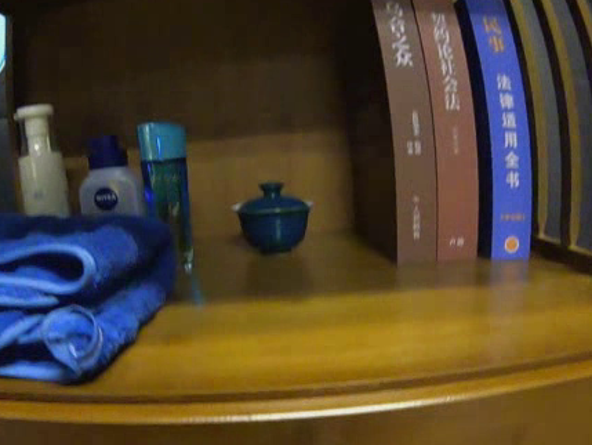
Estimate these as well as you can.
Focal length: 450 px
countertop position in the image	(x=407, y=328)
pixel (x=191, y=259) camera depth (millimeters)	393
